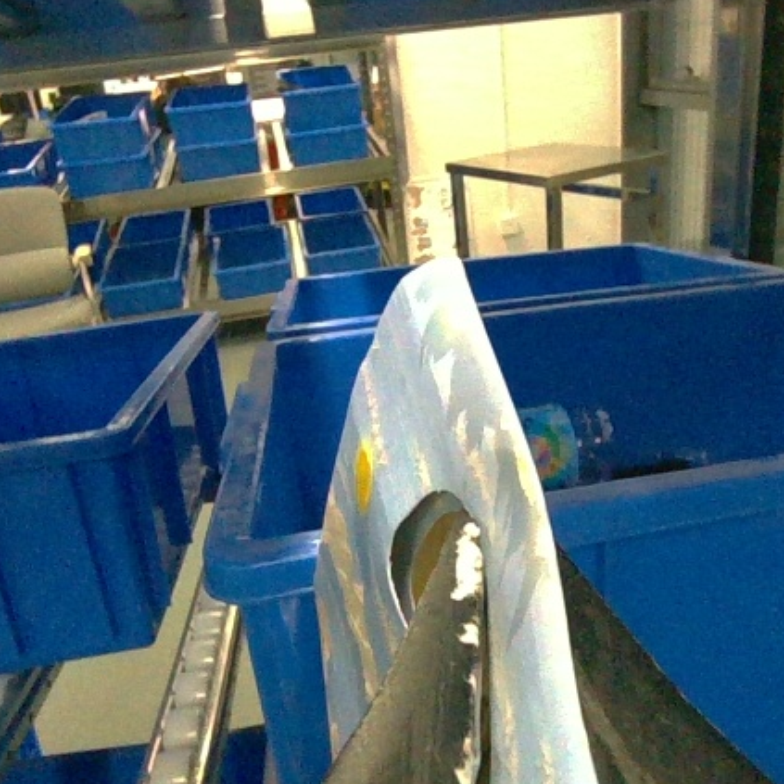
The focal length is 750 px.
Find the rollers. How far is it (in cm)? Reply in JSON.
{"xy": [189, 707], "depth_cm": 48.0}
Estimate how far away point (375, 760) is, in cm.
6.1
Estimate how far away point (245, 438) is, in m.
0.378
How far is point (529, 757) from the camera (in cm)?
7.5
